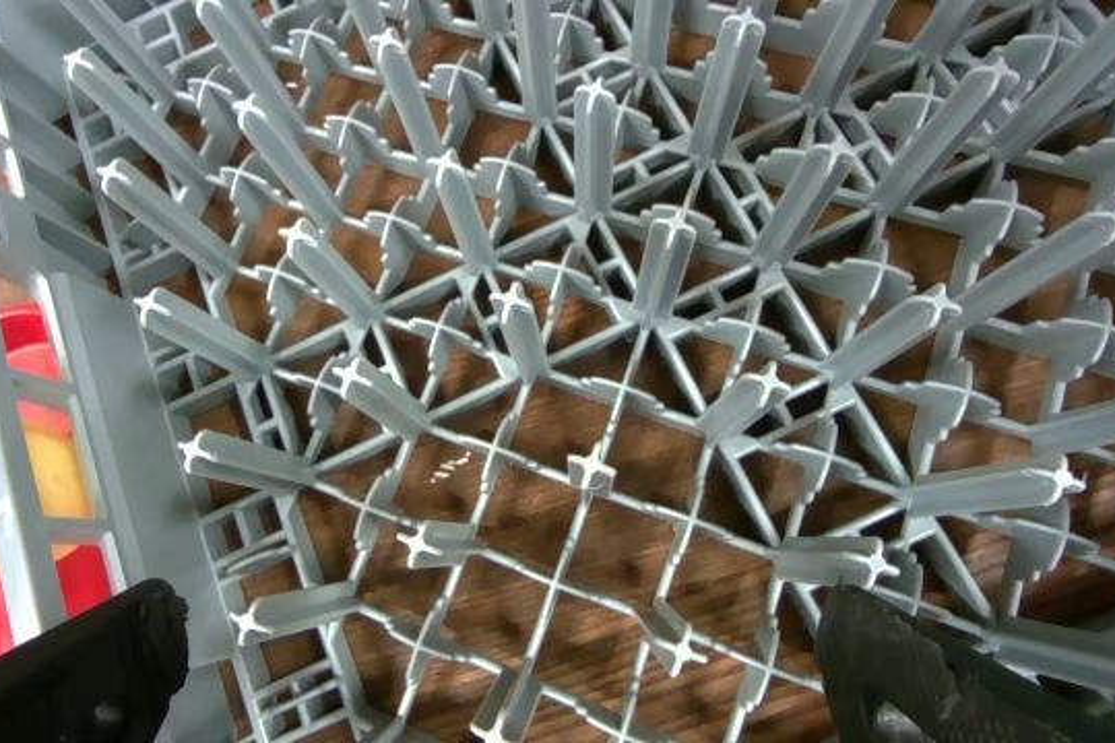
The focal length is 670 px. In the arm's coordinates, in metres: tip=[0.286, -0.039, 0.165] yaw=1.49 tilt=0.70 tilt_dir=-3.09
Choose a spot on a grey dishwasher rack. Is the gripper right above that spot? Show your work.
Grey dishwasher rack: pixel (523, 335)
Going straight down, the gripper lands at: (548, 575)
Gap right in the image ≈ -0.005 m
Gap up in the image ≈ 0.077 m
Image right, in the arm's axes = (cos(yaw), sin(yaw)) = (cos(1.49), sin(1.49)) = (0.081, 0.997)
Image up, in the arm's axes = (-sin(yaw), cos(yaw)) = (-0.997, 0.081)
Move = gap right × image right + gap up × image up = -0.005 × (0.081, 0.997) + 0.077 × (-0.997, 0.081) = (-0.077, 0.001) m
Goal = tip + move = (0.286, -0.039) + (-0.077, 0.001) = (0.209, -0.038) m
Distance to move = √((-0.077)² + 0.001²) = 0.077 m
Lined up (within 0.02 m)? 0.077 ≥ 0.02, so no
